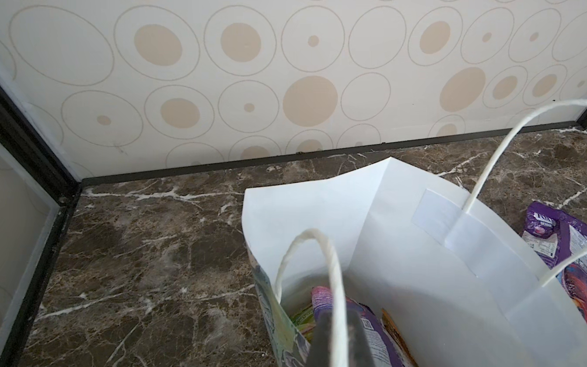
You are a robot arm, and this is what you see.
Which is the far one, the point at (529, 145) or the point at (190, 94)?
That would be the point at (529, 145).
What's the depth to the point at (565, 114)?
The point at (565, 114) sits about 665 millimetres away.
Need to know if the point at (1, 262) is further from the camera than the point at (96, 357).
yes
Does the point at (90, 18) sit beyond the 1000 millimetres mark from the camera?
no
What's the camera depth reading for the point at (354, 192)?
Close to 240 millimetres.
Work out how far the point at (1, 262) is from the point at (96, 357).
200 millimetres
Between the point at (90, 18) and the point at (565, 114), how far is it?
Straight line: 1009 millimetres.
